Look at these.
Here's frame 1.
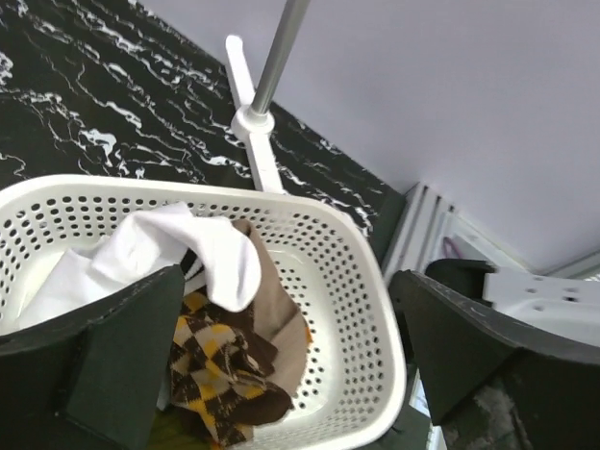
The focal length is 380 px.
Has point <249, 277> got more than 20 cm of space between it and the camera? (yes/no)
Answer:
yes
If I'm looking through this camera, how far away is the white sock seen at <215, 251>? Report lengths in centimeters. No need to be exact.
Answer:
30 cm
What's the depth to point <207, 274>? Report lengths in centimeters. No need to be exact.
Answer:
29 cm
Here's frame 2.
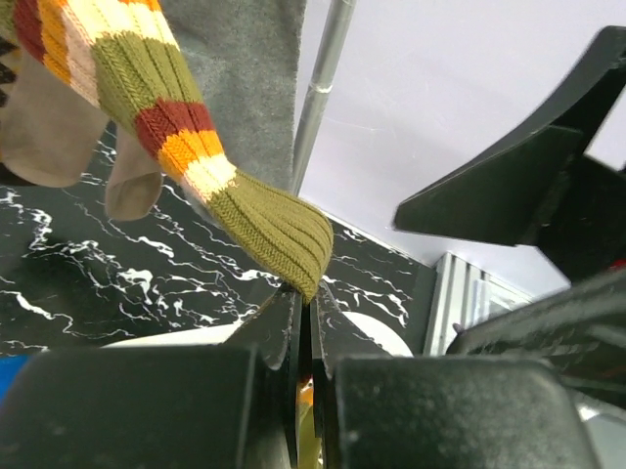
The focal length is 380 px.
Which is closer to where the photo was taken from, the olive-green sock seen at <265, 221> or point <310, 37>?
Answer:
the olive-green sock seen at <265, 221>
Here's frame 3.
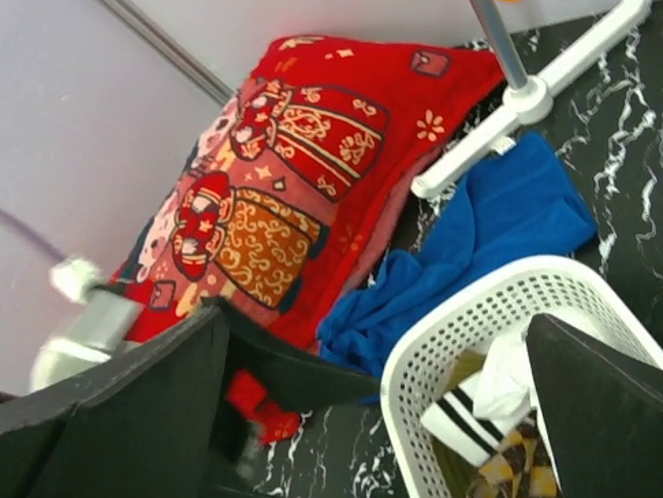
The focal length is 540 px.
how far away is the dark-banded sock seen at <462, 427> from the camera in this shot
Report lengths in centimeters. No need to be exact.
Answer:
49 cm
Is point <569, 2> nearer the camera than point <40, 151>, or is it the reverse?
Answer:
point <569, 2>
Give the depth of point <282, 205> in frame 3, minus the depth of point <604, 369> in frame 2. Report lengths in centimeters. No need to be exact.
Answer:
57 cm
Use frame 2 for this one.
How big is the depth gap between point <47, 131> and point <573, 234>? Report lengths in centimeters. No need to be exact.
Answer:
18 cm
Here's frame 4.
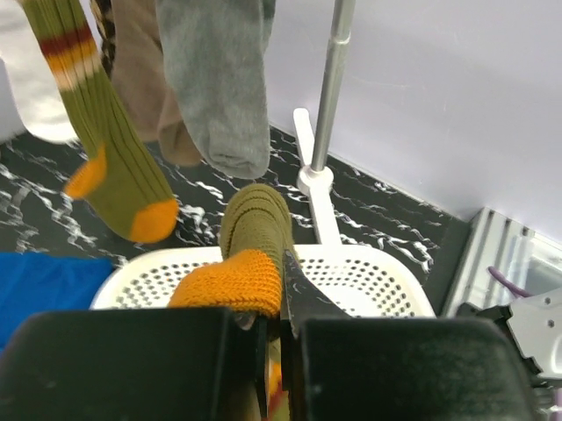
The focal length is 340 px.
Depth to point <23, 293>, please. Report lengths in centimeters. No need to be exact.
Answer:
42 cm
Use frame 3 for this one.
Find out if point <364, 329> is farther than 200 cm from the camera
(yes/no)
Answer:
no
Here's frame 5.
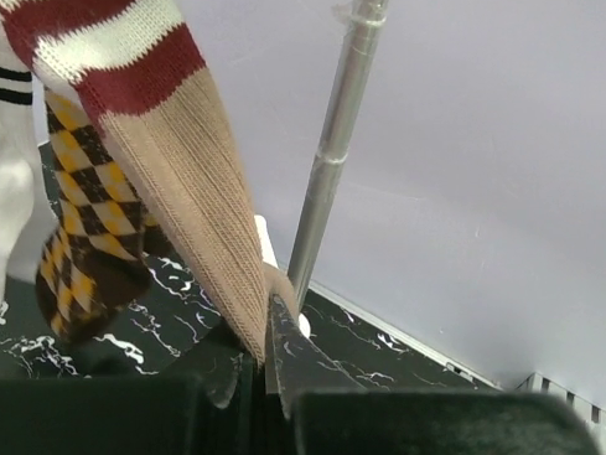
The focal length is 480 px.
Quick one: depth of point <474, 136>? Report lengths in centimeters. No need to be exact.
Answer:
49 cm
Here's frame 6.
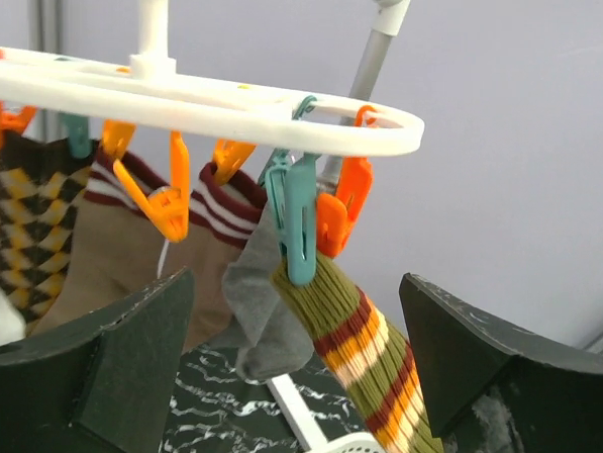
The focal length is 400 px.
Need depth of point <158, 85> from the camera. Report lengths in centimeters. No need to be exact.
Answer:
21 cm
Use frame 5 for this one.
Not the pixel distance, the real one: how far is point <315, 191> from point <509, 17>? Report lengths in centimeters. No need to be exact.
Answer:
23 cm
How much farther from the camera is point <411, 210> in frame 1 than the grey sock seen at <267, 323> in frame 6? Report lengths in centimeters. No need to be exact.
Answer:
30 cm
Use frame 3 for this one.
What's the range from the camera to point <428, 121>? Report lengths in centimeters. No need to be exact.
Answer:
71 cm
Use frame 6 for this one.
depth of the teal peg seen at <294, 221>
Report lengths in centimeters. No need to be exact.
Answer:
18 cm
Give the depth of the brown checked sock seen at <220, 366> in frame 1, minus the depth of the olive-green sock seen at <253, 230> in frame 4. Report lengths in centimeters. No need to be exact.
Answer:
13 cm
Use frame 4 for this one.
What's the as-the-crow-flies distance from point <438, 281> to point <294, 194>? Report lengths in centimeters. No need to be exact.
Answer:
26 cm
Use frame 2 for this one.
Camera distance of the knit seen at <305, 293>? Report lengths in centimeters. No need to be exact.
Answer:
12 cm
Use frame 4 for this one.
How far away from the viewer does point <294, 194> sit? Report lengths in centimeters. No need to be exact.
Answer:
58 cm
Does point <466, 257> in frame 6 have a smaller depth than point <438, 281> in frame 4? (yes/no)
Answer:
no
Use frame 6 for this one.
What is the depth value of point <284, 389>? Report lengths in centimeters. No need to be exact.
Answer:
59 cm
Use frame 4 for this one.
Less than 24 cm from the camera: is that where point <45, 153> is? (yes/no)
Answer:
no
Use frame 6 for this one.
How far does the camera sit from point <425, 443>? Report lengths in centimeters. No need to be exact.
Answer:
20 cm
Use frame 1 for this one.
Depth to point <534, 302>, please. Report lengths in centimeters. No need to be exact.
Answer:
33 cm
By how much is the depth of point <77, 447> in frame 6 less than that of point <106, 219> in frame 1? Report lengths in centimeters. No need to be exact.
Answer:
27 cm
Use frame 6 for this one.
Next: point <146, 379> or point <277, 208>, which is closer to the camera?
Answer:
point <146, 379>
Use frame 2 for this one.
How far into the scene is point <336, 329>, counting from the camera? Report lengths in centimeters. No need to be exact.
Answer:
9 cm
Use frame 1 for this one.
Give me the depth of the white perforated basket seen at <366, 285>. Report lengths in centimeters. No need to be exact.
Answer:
40 cm
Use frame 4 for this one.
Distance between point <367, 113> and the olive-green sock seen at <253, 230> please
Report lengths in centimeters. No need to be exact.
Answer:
55 cm
